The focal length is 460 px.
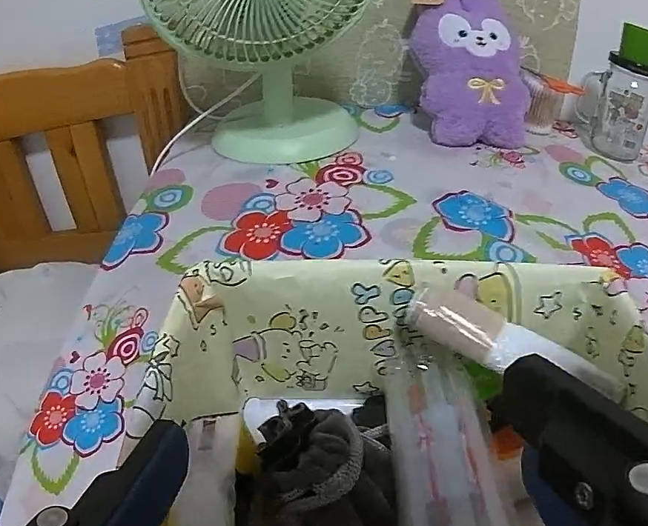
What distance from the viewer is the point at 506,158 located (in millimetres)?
491

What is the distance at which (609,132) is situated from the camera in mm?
499

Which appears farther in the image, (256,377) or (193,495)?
(256,377)

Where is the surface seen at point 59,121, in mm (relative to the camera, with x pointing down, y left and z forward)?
(-218, 397, 580)

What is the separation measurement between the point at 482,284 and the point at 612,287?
6.4cm

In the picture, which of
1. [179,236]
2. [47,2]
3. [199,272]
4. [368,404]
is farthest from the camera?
[47,2]

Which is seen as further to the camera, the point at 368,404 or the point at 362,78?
the point at 362,78

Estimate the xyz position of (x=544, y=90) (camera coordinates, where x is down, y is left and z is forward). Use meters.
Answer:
(-0.231, -0.281, 0.513)

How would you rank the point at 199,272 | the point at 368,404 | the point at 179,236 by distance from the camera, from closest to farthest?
the point at 199,272 < the point at 368,404 < the point at 179,236

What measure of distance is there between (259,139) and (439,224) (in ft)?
0.73

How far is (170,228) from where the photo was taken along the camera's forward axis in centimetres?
39.0

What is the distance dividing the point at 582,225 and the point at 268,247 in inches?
11.50

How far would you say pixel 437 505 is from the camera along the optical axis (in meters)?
0.12

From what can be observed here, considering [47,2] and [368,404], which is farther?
[47,2]

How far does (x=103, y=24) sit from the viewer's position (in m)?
0.52

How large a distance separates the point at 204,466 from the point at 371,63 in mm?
580

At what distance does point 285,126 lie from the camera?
50.5cm

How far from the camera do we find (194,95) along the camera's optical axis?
1.985 feet

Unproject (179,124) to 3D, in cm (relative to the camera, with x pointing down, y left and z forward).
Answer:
(-19.4, 20.1, 59.5)

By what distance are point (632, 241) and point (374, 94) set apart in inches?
15.83

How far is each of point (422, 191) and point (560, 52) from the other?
1.246ft

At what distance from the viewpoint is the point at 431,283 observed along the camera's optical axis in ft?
0.61

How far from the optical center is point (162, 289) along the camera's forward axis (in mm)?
327
